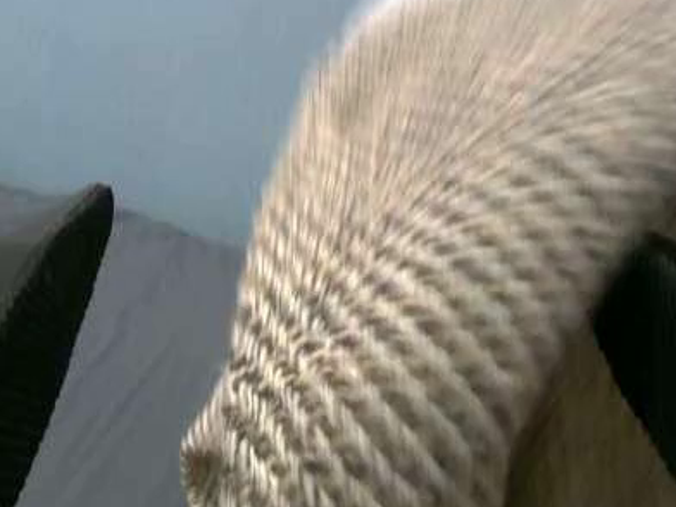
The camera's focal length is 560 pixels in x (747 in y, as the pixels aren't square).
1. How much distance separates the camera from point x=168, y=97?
33.0 inches
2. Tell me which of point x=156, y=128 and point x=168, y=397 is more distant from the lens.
point x=156, y=128
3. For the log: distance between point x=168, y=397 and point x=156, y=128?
17.1 inches
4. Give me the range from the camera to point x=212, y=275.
28.6 inches
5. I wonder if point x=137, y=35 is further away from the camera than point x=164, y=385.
yes
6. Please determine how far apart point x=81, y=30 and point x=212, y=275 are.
15.3 inches
